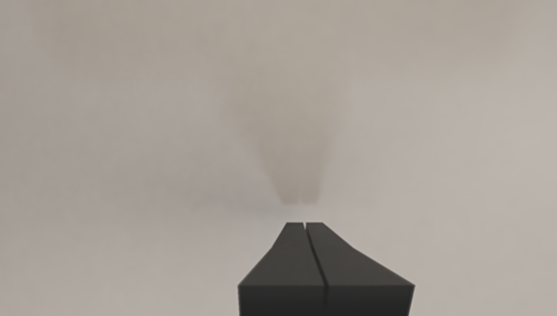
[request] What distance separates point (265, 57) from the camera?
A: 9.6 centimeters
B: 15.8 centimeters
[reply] A
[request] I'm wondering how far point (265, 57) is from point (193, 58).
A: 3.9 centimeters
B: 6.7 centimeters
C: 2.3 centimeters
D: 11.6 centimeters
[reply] C
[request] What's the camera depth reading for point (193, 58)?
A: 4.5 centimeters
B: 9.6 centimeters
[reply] B
